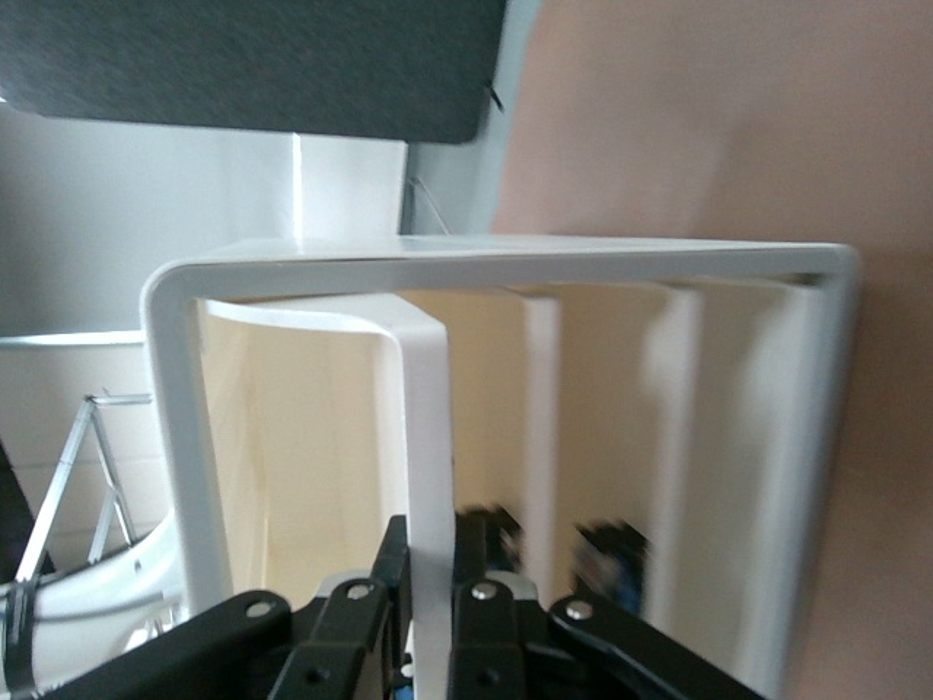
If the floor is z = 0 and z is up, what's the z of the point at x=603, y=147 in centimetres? 0.0
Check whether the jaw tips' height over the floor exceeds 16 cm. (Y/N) Y
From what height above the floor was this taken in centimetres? 25.6
